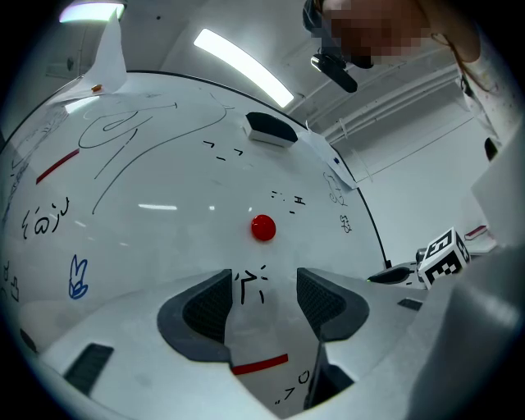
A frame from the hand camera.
Input: Work out whether the eraser at [270, 128] or the red magnet at [263, 229] is the more distant one. Use a full sentence.
Output: Of the two, the eraser at [270, 128] and the red magnet at [263, 229], the farther is the eraser.
Input: width of the red magnet at [263, 229]? (in cm) Use a full sentence.
Output: A gripper closing on the red magnet at [263, 229] needs an opening of about 2.8 cm.
Input: Please determine how far apart the red magnet at [263, 229] and the eraser at [270, 128] are. (in cm) Use a full sentence.
Output: The straight-line distance between the red magnet at [263, 229] and the eraser at [270, 128] is 19.2 cm.
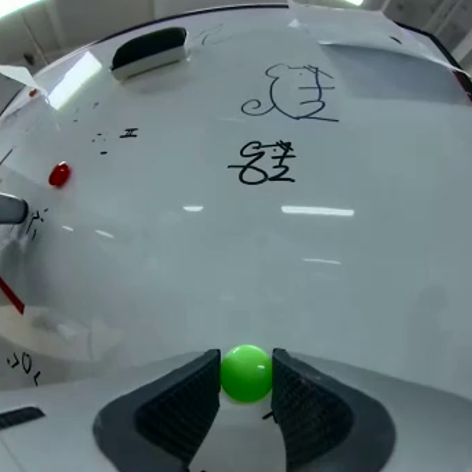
Input: Work out whether the black squiggle at [265, 163] or the magnet at [247, 371] is the more distant one. Use a full sentence.
Output: Of the two, the black squiggle at [265, 163] and the magnet at [247, 371], the farther is the black squiggle.
Input: width of the black squiggle at [265, 163]? (in cm) Use a full sentence.
Output: A gripper closing on the black squiggle at [265, 163] needs an opening of about 4.3 cm.
Input: Please determine how far apart the magnet at [247, 371] and the black squiggle at [265, 163] are. (in cm) Use a full sentence.
Output: The straight-line distance between the magnet at [247, 371] and the black squiggle at [265, 163] is 14.0 cm.
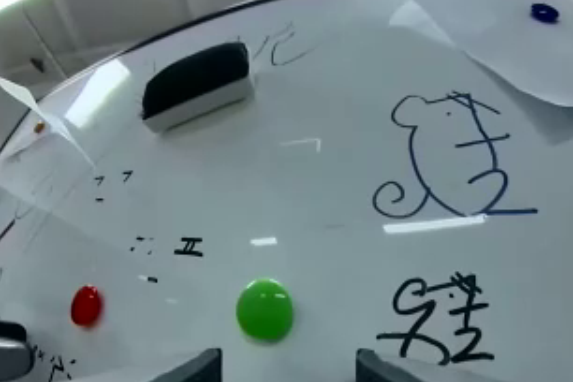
Input: Work out whether the red round magnet at [85, 304] or the black eraser at [195, 81] is the more distant one. Use a full sentence.
Output: Of the two, the red round magnet at [85, 304] and the black eraser at [195, 81], the farther is the black eraser.
Input: width of the green round magnet at [264, 313]? (in cm) Use a full sentence.
Output: A gripper closing on the green round magnet at [264, 313] needs an opening of about 2.9 cm.
Input: Please determine how far apart the green round magnet at [264, 313] and the black eraser at [195, 81] are. (in cm) Use a full sentence.
Output: The straight-line distance between the green round magnet at [264, 313] and the black eraser at [195, 81] is 20.1 cm.
